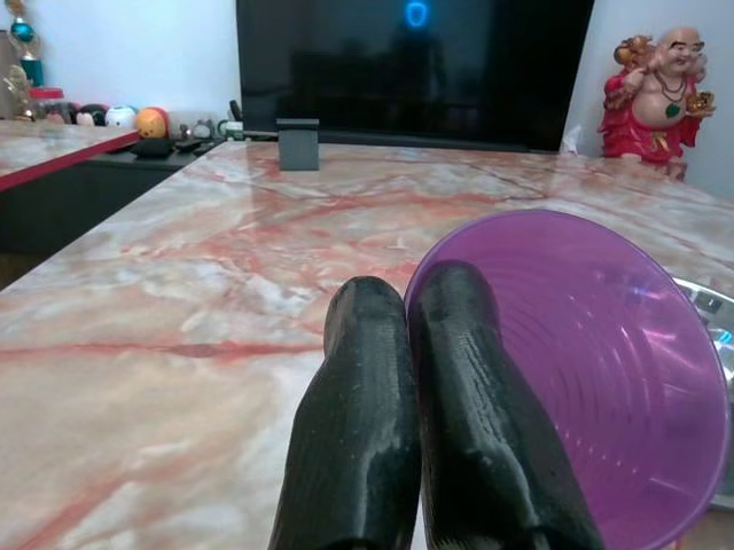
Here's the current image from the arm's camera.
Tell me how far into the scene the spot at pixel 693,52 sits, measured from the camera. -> Approximately 1353 mm.
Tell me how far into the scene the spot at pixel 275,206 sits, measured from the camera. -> Approximately 611 mm.
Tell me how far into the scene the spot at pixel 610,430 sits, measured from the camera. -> Approximately 123 mm.
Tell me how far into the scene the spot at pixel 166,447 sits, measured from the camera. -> Approximately 251 mm.
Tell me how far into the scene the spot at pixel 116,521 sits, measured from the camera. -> Approximately 214 mm.
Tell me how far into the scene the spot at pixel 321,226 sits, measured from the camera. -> Approximately 550 mm.
